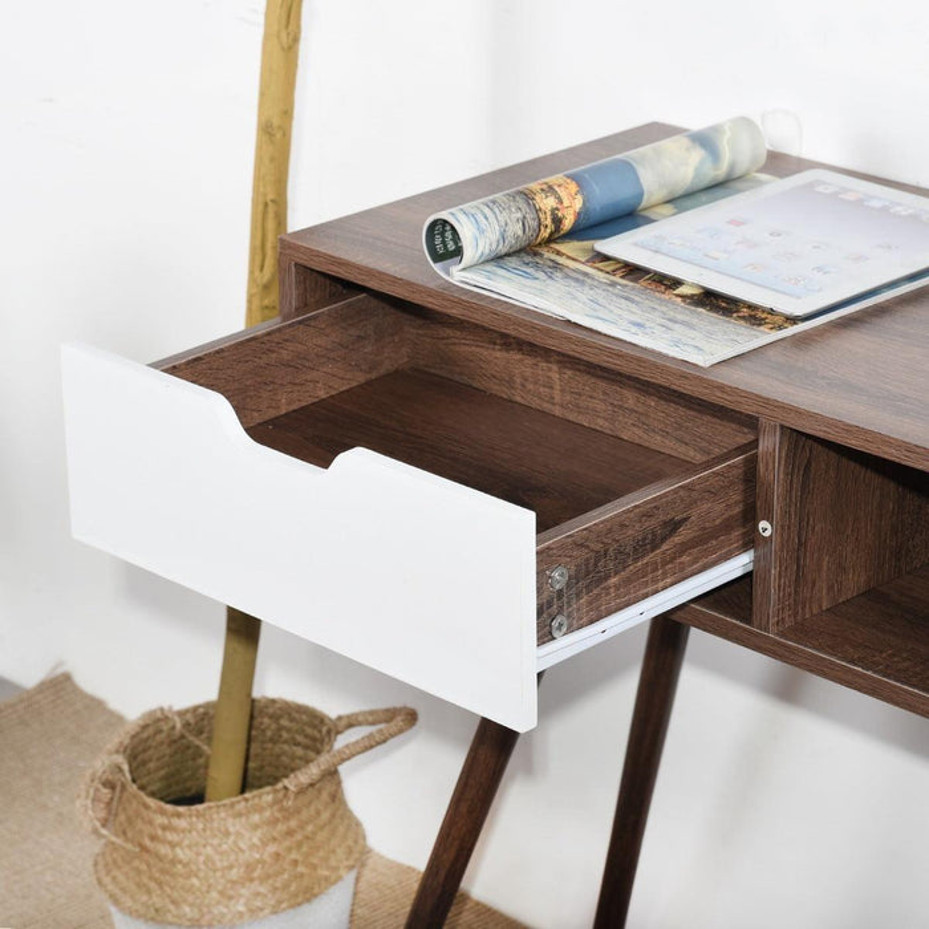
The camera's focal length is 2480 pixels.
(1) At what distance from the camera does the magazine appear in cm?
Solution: It's roughly 181 cm from the lens.
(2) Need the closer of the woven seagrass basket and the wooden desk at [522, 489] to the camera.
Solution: Should be the wooden desk.
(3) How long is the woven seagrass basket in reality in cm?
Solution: 32 cm.
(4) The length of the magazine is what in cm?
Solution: I'd guess 33 cm.
